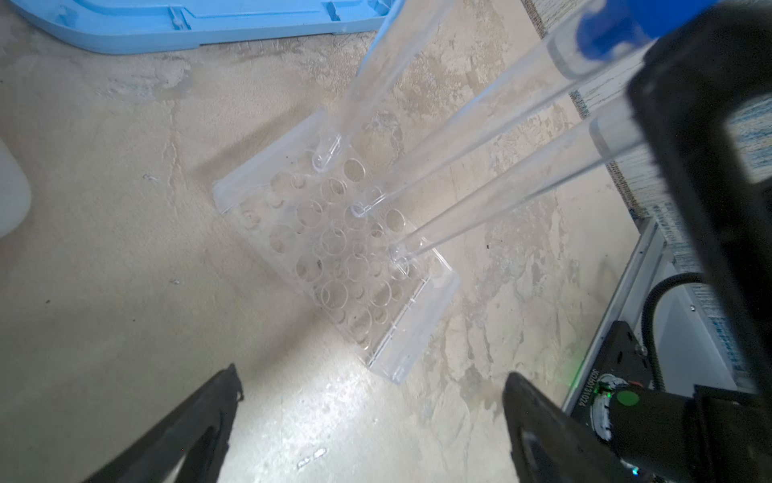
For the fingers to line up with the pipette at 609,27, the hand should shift 5.4 centimetres right.
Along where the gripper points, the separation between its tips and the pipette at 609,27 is 1.0 centimetres.
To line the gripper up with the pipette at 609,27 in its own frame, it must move 9.9 centimetres up.
